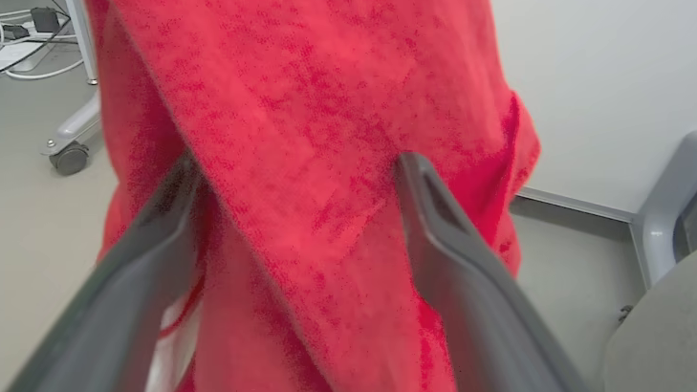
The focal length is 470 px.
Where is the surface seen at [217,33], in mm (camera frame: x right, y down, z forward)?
(-21, -26, 71)

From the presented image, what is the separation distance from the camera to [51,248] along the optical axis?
2.308 ft

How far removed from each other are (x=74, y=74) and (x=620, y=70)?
1.116m

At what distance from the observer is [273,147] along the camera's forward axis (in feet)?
0.270

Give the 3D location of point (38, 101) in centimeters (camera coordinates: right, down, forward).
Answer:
(-69.2, -20.7, 96.4)

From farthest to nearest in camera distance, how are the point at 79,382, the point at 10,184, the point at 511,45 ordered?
the point at 10,184
the point at 511,45
the point at 79,382

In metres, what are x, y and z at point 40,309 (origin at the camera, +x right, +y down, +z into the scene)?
(-0.428, 0.159, 0.630)

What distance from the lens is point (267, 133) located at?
0.081 meters

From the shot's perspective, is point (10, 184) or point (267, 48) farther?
point (10, 184)

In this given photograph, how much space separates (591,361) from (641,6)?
450 mm

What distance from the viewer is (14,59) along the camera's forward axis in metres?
1.054

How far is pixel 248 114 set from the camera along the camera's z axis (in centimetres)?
7.7

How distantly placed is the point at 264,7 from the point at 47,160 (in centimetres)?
94.5

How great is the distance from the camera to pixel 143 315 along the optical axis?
2.71 inches

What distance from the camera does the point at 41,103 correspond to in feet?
3.150

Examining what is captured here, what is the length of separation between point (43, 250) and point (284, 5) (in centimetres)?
78.6

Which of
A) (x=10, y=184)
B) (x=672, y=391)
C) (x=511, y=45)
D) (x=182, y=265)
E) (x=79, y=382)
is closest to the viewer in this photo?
(x=79, y=382)

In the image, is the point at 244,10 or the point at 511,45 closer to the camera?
the point at 244,10

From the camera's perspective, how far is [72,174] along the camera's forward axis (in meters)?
0.816

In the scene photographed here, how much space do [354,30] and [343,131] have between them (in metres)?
0.020

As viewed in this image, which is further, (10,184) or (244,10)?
(10,184)

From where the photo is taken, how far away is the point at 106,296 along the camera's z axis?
0.066 m

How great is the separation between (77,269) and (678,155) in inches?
34.01
